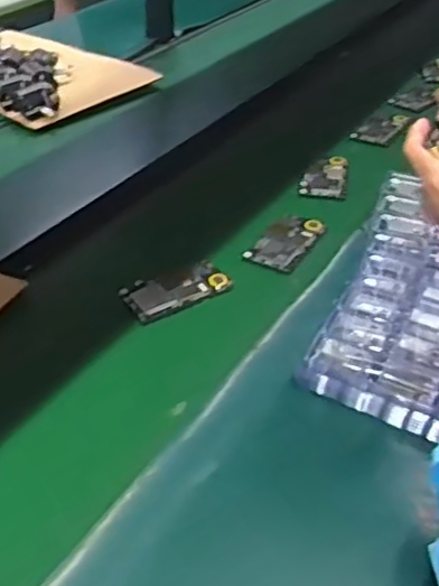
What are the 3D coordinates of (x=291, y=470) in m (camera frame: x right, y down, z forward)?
(0.064, 0.158, 0.639)

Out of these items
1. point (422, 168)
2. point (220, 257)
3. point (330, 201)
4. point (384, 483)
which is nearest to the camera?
point (422, 168)

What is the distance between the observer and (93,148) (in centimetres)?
122.0

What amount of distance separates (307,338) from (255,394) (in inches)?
3.35

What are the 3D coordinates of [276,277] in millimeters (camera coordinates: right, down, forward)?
(67, -19, 840)

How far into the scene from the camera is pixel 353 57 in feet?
4.14

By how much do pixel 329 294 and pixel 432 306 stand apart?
109 mm

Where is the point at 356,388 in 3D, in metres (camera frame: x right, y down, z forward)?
(0.129, 0.089, 0.672)

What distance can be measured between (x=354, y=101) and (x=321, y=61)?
0.12 metres

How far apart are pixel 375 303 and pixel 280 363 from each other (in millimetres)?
137

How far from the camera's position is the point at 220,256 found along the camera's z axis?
0.87m

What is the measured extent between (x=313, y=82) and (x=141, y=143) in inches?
12.70

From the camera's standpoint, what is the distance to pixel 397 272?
31.80 inches

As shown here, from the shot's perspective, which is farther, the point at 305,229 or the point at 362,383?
the point at 305,229

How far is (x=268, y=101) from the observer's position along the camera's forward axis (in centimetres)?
125.5

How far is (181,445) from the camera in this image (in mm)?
617

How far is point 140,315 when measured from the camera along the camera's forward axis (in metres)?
0.78

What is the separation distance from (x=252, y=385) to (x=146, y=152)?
2.273 feet

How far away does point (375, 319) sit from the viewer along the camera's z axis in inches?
29.18

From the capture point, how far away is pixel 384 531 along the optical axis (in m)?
0.62

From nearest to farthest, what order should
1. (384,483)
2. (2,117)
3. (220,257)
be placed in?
1. (384,483)
2. (220,257)
3. (2,117)

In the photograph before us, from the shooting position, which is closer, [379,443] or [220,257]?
[379,443]

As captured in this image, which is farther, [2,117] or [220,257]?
[2,117]
